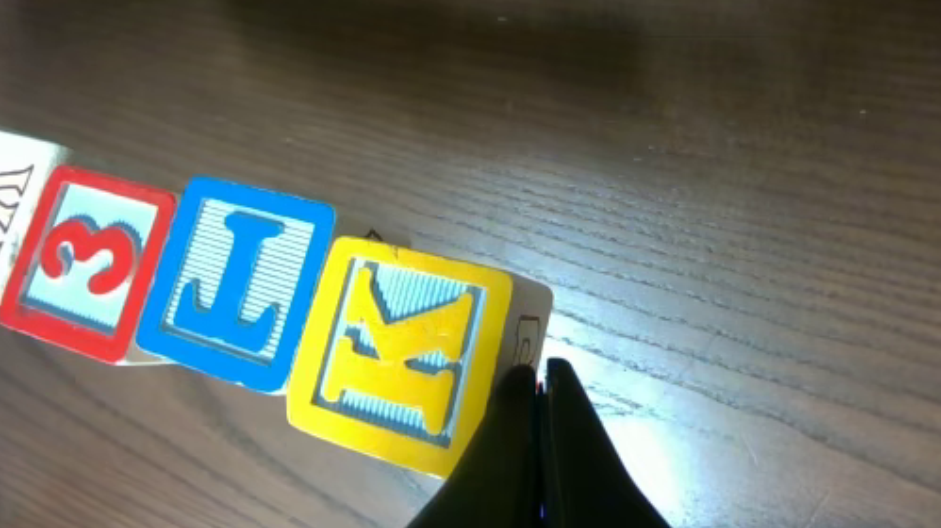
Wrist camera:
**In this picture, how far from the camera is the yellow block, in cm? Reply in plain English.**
Depth: 8.3 cm.

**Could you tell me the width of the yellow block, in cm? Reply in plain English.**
It's about 2.8 cm across.

